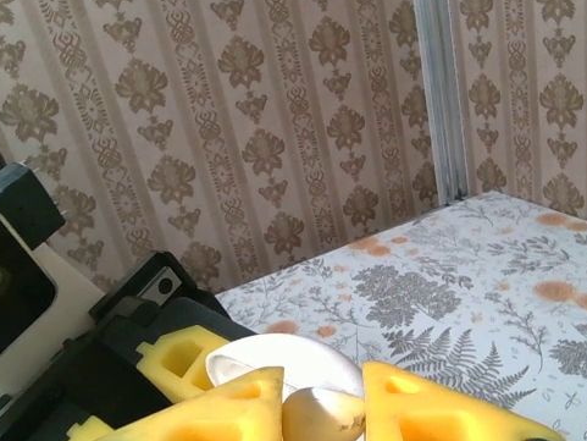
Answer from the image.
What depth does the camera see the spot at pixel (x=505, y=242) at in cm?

62.1 cm

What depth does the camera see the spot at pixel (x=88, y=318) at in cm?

17.4 cm

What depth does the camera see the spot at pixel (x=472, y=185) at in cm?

83.5 cm

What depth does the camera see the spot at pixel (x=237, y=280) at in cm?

76.9 cm

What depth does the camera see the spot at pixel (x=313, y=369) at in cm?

10.7 cm

